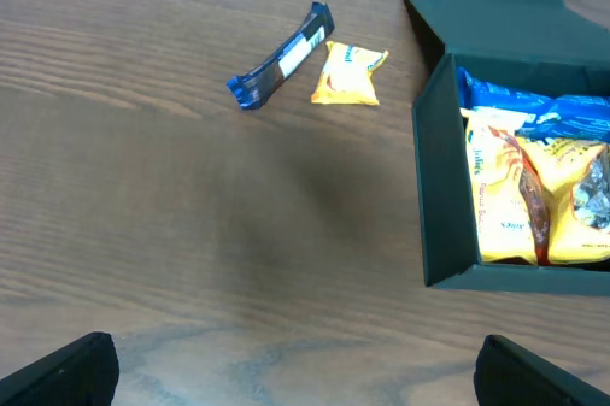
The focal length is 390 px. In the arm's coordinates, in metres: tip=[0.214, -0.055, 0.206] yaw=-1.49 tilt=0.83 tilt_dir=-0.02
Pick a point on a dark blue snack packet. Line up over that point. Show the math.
Dark blue snack packet: pixel (573, 116)
Where the gripper would land: (261, 363)
Error right in the picture: about 0.255 m
Error up in the picture: about 0.197 m
Picture right, in the arm's axes = (cos(yaw), sin(yaw)) = (cos(-1.49), sin(-1.49)) = (0.081, -0.997)
Picture up, in the arm's axes = (-sin(yaw), cos(yaw)) = (0.997, 0.081)
Move = error right * picture right + error up * picture up = 0.255 * (0.081, -0.997) + 0.197 * (0.997, 0.081) = (0.217, -0.238) m
Target = tip + move = (0.214, -0.055) + (0.217, -0.238) = (0.431, -0.293) m
Distance to move = sqrt(0.217^2 + (-0.238)^2) = 0.322 m
Lined up already (within 0.02 m)? 0.322 >= 0.02, so no
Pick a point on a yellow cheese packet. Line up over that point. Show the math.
Yellow cheese packet: pixel (345, 86)
Where the gripper would land: (261, 363)
Error right in the picture: about 0.069 m
Error up in the picture: about 0.243 m
Picture right, in the arm's axes = (cos(yaw), sin(yaw)) = (cos(-1.49), sin(-1.49)) = (0.081, -0.997)
Picture up, in the arm's axes = (-sin(yaw), cos(yaw)) = (0.997, 0.081)
Move = error right * picture right + error up * picture up = 0.069 * (0.081, -0.997) + 0.243 * (0.997, 0.081) = (0.248, -0.049) m
Target = tip + move = (0.214, -0.055) + (0.248, -0.049) = (0.462, -0.104) m
Distance to move = sqrt(0.248^2 + (-0.049)^2) = 0.253 m
Lined up already (within 0.02 m)? 0.253 >= 0.02, so no
